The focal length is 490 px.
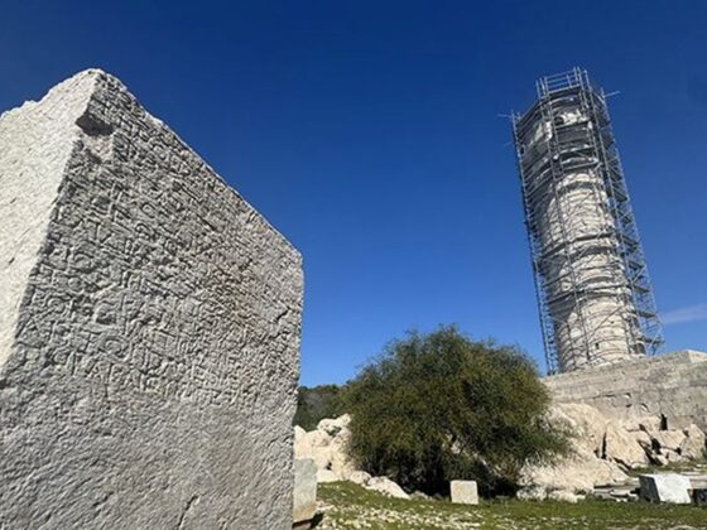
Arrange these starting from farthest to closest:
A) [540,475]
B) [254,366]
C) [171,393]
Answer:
[540,475], [254,366], [171,393]

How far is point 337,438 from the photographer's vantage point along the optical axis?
17.4 metres

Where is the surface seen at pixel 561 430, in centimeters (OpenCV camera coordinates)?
(638, 510, 1479)

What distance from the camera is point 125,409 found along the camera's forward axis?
2167mm

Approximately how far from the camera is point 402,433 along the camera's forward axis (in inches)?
539

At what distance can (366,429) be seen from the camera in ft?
47.7

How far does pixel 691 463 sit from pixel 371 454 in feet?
36.2

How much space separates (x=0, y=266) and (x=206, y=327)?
3.35 feet

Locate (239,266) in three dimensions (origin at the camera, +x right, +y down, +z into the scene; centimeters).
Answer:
(-73, 1, 319)

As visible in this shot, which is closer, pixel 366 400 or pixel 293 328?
pixel 293 328

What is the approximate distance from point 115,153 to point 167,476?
1.54 metres

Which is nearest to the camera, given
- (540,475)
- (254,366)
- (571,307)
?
(254,366)

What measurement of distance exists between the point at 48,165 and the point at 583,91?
34.1m

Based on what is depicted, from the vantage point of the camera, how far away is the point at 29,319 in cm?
184

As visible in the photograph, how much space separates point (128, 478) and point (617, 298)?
2794 cm

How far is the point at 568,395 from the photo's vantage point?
866 inches

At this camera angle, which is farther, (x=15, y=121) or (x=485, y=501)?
(x=485, y=501)

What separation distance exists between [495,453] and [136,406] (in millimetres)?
13245

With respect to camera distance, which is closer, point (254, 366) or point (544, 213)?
point (254, 366)

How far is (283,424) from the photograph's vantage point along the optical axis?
133 inches

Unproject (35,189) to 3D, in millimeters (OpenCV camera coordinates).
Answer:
(-1322, -313, 2115)

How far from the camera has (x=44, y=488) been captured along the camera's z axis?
1816mm

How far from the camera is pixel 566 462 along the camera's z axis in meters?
14.9
